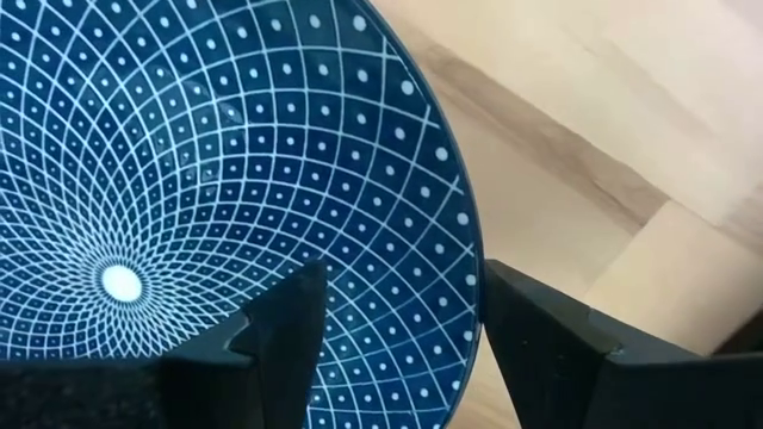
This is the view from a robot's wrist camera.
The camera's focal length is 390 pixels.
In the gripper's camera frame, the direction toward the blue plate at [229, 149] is up.
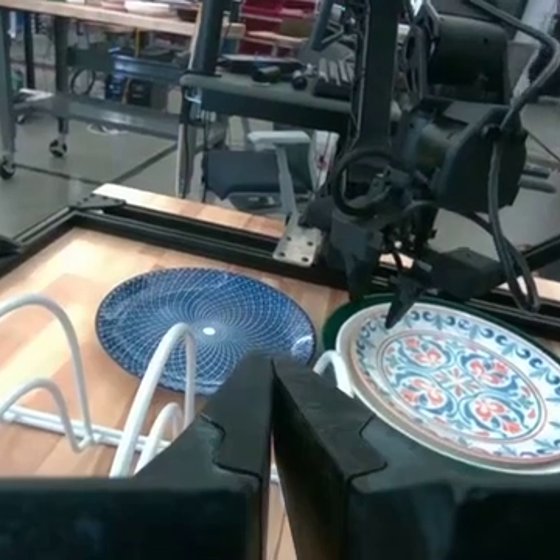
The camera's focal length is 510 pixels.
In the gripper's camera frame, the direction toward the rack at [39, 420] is down.
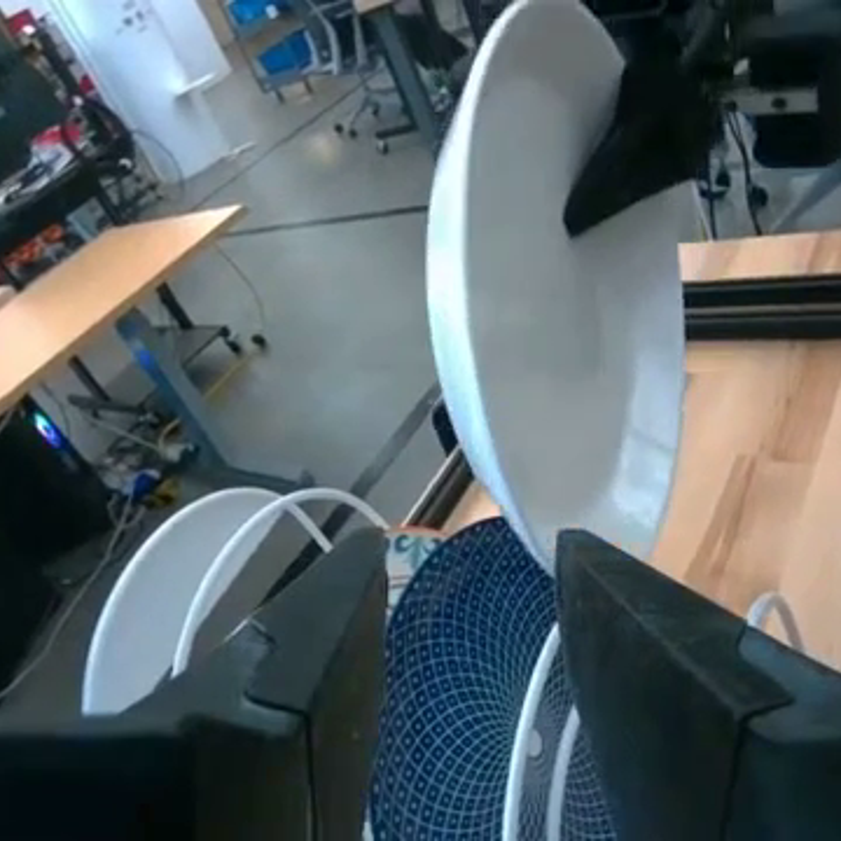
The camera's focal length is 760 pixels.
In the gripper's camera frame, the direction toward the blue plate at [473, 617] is down.
